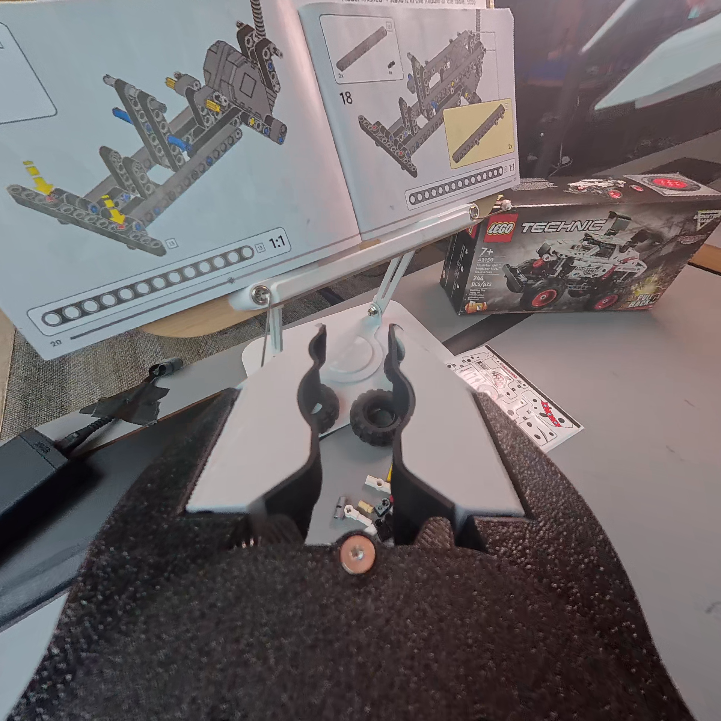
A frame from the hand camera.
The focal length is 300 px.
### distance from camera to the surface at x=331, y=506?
Approximately 251 millimetres.

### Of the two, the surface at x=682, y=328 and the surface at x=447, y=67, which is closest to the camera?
The surface at x=447, y=67.

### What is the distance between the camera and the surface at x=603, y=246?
Approximately 343 millimetres.

